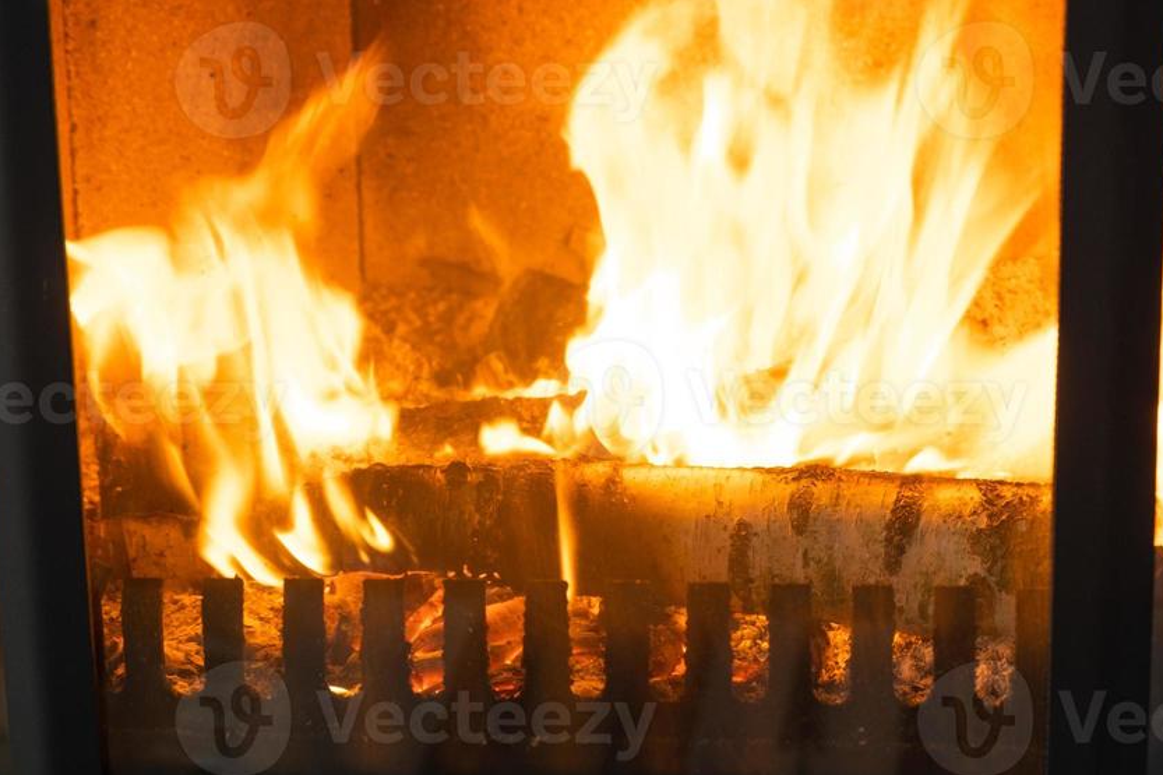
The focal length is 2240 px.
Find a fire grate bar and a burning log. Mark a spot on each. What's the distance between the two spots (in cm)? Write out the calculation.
Fire grate bar: at (634, 650), depth ≈ 68.8 cm
Burning log: at (687, 525), depth ≈ 70.3 cm
Difference in the image plane ≈ 3.9 cm
Depth difference = 70.3 − 68.8 = 1.5 cm
Distance = √(difference in the image plane² + depth difference²) = √(3.9² + 1.5²) = 4.2 cm
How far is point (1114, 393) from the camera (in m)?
0.63
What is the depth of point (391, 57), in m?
0.72
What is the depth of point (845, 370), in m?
0.73
